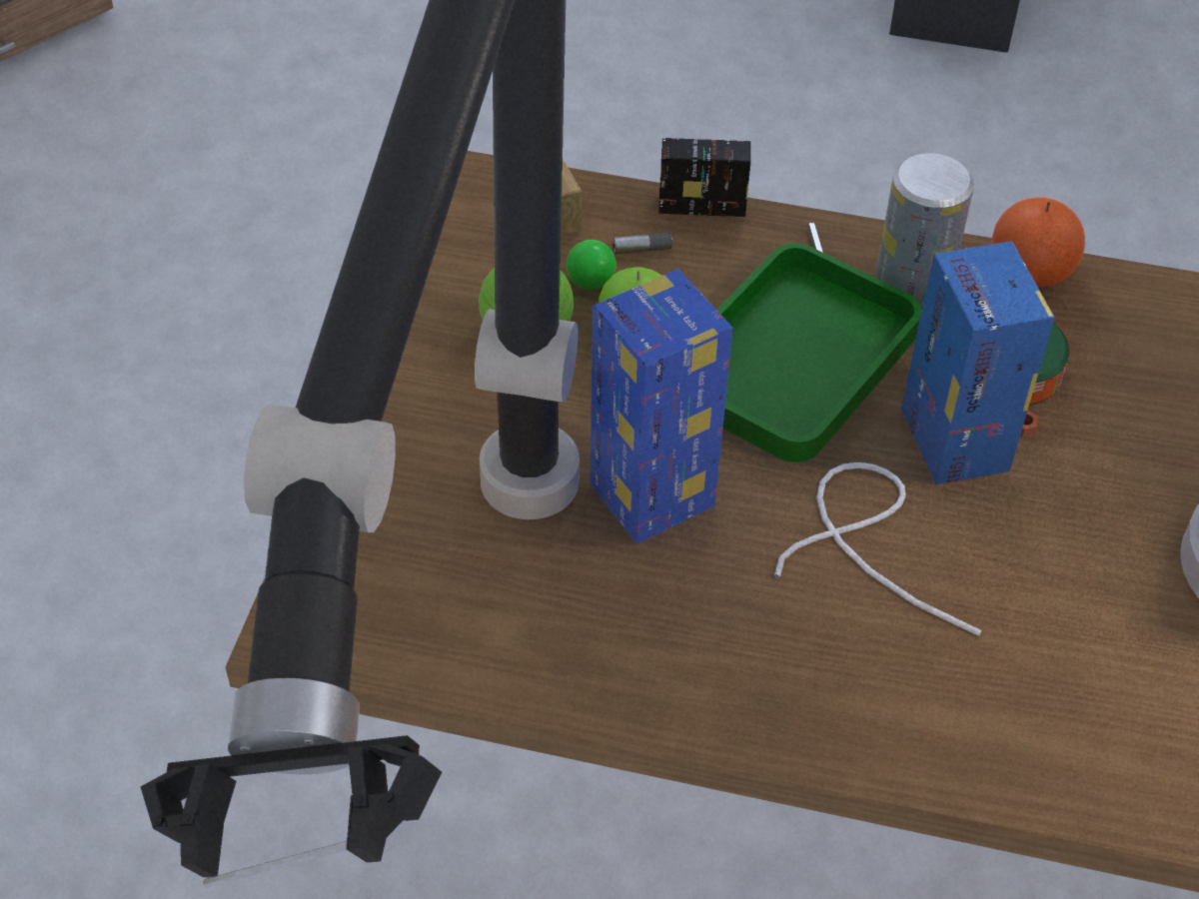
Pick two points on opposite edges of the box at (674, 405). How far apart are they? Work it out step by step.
Actual size ≈ 9.9 cm
Edges: (591, 404), (724, 407)
Size in the image = √((724 − 591)² + (407 − 404)²) = 133 px
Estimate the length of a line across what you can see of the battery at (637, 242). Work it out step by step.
Actual size ≈ 5.2 cm
Edges: (612, 245), (671, 240)
Size in the image = √((671 − 612)² + (245 − 240)²) = 59 px
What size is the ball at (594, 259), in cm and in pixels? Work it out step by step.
Actual size ≈ 4.1 cm
Edges: (573, 281), (608, 246)
Size in the image = √((608 − 573)² + (281 − 246)²) = 49 px
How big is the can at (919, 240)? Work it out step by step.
Actual size ≈ 11.9 cm
Edges: (908, 292), (939, 154)
Size in the image = √((939 − 908)² + (292 − 154)²) = 141 px
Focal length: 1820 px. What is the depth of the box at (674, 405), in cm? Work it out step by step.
Distance = focal length × actual size ÷ size in the image = 1820 × 9.9 ÷ 133 = 135.5 cm
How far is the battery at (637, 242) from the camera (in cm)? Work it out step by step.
Distance = focal length × actual size ÷ size in the image = 1820 × 5.2 ÷ 59 = 160.4 cm
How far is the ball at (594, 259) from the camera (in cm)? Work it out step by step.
Distance = focal length × actual size ÷ size in the image = 1820 × 4.1 ÷ 49 = 152.3 cm
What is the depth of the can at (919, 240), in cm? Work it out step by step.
Distance = focal length × actual size ÷ size in the image = 1820 × 11.9 ÷ 141 = 153.6 cm
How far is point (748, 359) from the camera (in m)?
1.516
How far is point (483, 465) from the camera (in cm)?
139.8
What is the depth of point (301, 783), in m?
2.087
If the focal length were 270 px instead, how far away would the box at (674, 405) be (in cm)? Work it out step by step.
Distance = focal length × actual size ÷ size in the image = 270 × 9.9 ÷ 133 = 20.1 cm
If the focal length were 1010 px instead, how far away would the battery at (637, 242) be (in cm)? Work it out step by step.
Distance = focal length × actual size ÷ size in the image = 1010 × 5.2 ÷ 59 = 89.0 cm
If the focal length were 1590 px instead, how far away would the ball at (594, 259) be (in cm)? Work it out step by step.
Distance = focal length × actual size ÷ size in the image = 1590 × 4.1 ÷ 49 = 133.0 cm
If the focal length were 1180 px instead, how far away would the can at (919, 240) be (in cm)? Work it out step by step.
Distance = focal length × actual size ÷ size in the image = 1180 × 11.9 ÷ 141 = 99.6 cm
